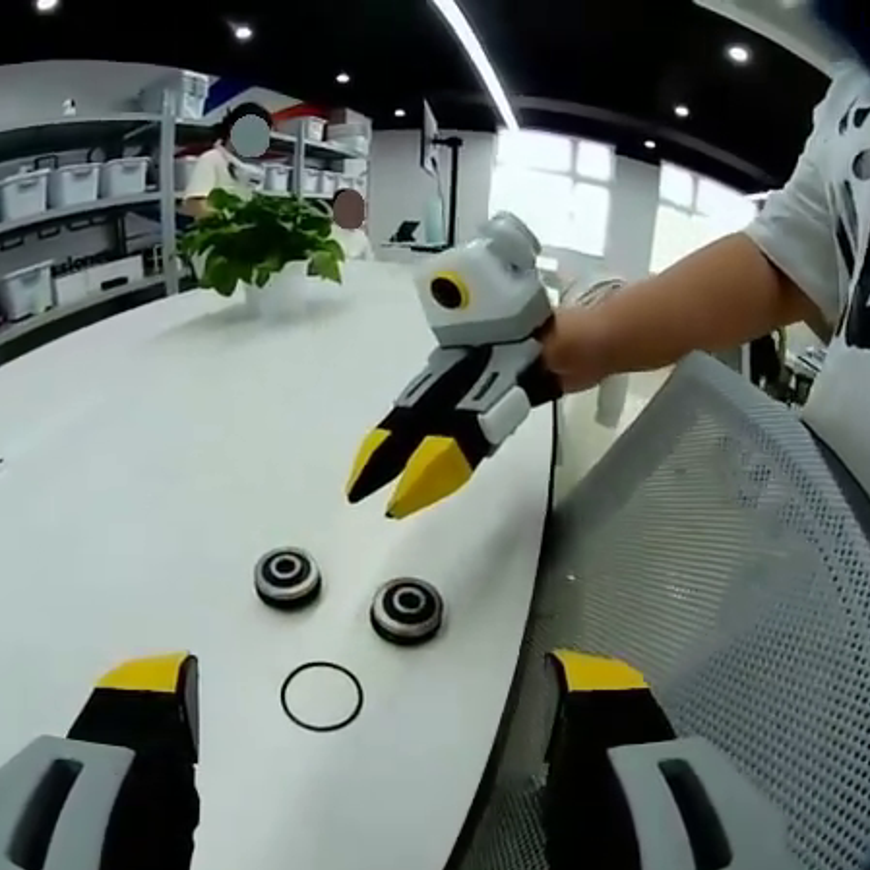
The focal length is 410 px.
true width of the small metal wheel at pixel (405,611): 4 centimeters
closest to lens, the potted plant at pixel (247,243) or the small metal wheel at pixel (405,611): The small metal wheel
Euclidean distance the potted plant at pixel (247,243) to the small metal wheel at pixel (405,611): 77 centimeters
